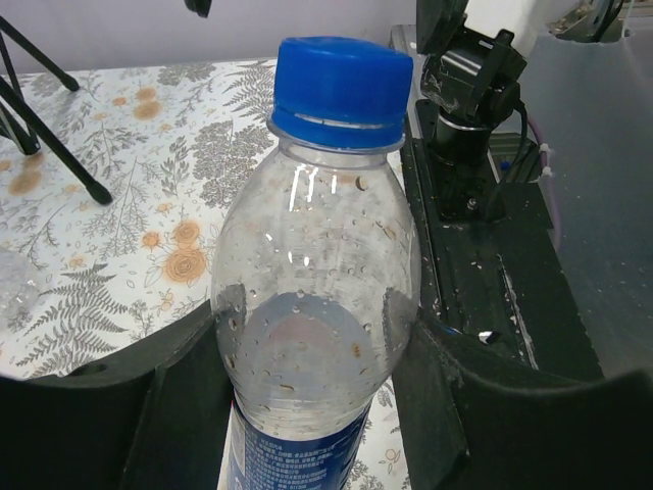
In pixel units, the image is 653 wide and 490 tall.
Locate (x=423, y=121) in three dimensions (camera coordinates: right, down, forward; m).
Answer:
(0.134, -0.161, 0.507)

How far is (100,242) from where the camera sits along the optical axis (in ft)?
1.432

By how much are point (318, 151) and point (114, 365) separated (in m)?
0.059

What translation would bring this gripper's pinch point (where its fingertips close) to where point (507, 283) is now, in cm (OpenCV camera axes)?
(18.2, 1.5, 23.2)

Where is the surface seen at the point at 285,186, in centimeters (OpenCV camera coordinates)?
(-0.8, -1.4, 9.1)

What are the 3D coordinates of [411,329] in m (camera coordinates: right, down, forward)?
(0.025, 0.022, 0.108)

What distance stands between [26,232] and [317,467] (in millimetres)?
477

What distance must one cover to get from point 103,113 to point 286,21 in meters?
0.306

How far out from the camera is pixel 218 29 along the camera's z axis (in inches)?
24.52

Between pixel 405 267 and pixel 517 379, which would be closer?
pixel 517 379

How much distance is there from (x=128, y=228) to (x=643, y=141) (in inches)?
24.11

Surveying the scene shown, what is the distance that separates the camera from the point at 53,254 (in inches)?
16.98

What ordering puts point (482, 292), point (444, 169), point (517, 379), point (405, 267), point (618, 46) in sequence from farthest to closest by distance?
1. point (618, 46)
2. point (444, 169)
3. point (482, 292)
4. point (405, 267)
5. point (517, 379)

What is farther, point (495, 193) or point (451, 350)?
point (495, 193)

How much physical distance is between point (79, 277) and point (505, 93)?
1.487 ft

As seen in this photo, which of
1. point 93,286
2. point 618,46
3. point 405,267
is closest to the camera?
point 405,267

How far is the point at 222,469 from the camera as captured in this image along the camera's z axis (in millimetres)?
305

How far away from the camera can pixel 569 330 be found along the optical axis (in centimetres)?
35.1

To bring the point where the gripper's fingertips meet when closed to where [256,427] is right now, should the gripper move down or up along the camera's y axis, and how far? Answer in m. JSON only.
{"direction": "down", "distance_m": 0.033}

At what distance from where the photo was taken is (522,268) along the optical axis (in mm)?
388

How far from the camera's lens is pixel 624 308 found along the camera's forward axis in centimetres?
36.0

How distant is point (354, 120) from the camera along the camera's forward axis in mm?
79

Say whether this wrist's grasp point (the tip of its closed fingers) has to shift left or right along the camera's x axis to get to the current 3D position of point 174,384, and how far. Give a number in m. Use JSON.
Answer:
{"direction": "left", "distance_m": 0.027}

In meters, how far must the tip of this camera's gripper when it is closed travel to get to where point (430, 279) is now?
0.269

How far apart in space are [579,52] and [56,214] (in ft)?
2.436

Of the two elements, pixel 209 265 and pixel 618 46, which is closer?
pixel 209 265

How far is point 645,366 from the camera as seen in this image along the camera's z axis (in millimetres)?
330
